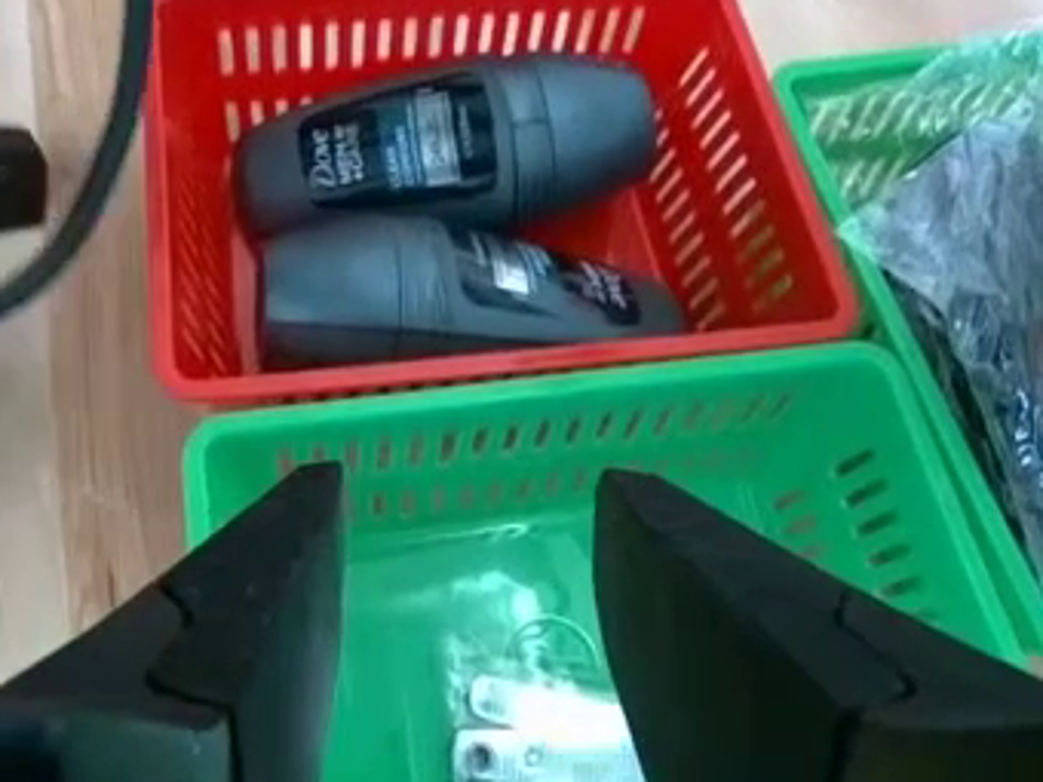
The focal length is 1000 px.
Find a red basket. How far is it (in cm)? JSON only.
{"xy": [268, 44], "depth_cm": 26.2}
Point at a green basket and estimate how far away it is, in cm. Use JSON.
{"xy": [780, 430], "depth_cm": 23.3}
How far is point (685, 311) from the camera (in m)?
0.27
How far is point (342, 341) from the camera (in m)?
0.23
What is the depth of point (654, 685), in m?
0.09
